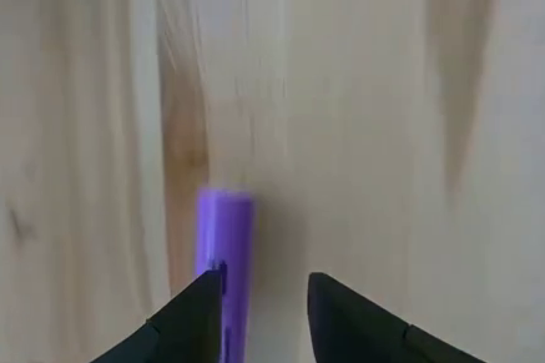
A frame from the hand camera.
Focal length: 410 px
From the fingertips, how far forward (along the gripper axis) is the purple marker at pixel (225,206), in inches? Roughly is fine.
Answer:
1 inch
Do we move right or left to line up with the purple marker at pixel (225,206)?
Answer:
Left
